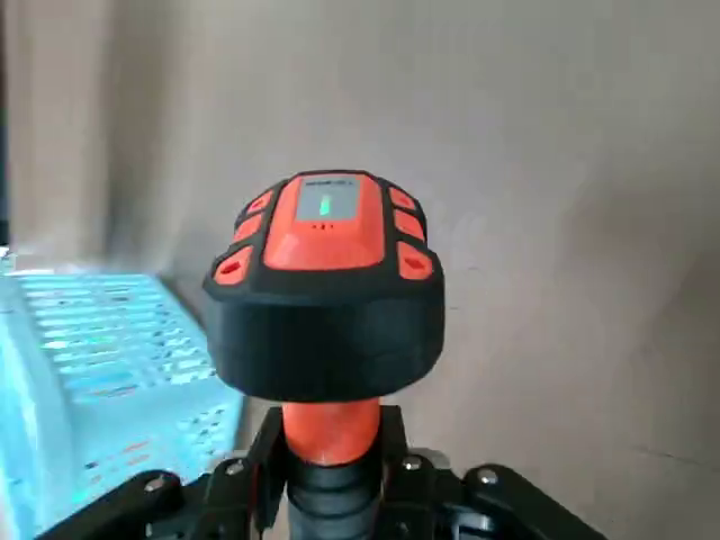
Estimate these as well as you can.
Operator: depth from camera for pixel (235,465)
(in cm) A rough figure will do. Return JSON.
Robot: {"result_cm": 11}
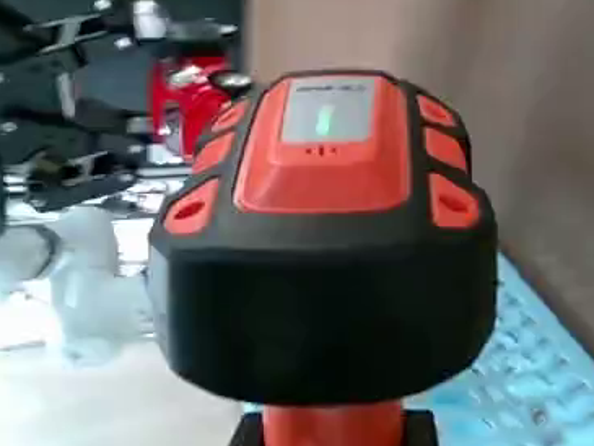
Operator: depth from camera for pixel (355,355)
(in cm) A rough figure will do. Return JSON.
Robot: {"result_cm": 11}
